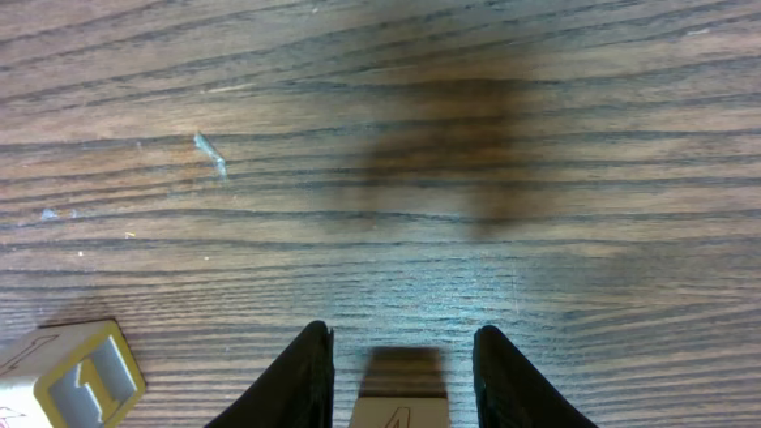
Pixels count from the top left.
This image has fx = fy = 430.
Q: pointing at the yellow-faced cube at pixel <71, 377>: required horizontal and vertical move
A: Aligning the claw with the yellow-faced cube at pixel <71, 377> in the tool frame takes 9.8 centimeters to the left and 2.7 centimeters down.
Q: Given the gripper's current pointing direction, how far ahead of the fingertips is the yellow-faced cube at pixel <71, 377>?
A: Along the gripper's pointing direction, the yellow-faced cube at pixel <71, 377> lies ahead of the fingertips by 1.4 centimeters.
